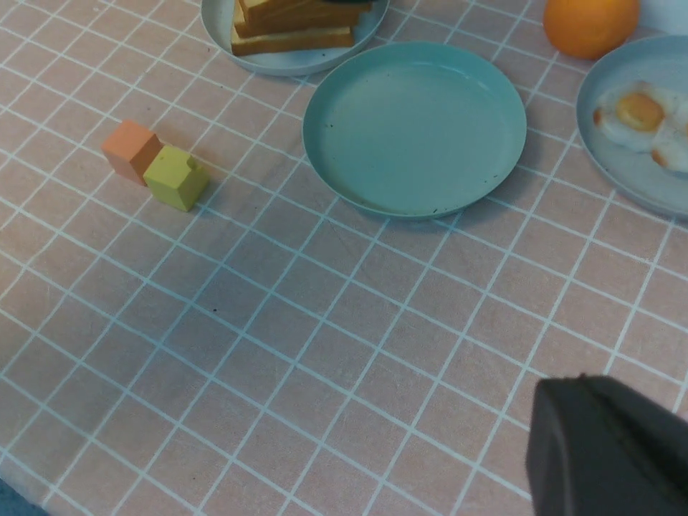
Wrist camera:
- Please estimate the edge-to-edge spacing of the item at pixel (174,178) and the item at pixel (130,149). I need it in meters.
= 0.012
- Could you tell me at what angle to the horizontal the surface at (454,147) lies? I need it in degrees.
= 1
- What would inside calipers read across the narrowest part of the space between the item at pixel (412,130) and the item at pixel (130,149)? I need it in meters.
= 0.122
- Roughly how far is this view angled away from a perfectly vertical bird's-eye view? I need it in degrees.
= 30
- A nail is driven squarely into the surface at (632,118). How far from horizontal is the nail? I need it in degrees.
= 84
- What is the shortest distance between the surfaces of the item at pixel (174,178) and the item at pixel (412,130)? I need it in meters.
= 0.088
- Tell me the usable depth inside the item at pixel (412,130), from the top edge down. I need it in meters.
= 0.014
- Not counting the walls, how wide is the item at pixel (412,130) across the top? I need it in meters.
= 0.172
